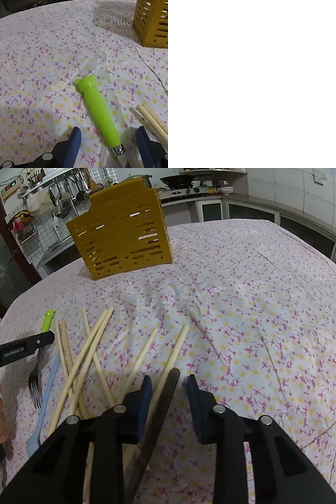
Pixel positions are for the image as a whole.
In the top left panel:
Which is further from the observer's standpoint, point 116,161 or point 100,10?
point 100,10

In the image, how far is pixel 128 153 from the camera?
4.19 inches

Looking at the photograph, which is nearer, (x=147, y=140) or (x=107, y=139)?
(x=147, y=140)

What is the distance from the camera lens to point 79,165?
0.104m

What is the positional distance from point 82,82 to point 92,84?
11 mm

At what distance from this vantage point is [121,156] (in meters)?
0.105

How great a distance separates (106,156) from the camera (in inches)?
4.21

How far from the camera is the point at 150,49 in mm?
180

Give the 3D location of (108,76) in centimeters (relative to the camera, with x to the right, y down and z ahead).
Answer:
(2.7, -0.9, 15.7)

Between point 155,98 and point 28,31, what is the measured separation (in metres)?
0.233

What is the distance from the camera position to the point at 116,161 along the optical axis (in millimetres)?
104

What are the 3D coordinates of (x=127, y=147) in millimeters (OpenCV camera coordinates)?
(36, 55, 110)

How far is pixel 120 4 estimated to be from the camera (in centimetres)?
28.0

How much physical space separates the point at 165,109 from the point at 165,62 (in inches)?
2.90

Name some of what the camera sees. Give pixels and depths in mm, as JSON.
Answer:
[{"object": "green handle", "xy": [100, 113], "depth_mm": 123}]

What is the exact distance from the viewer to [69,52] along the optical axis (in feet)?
0.607

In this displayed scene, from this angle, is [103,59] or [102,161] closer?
[102,161]

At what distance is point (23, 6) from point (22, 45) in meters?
0.711
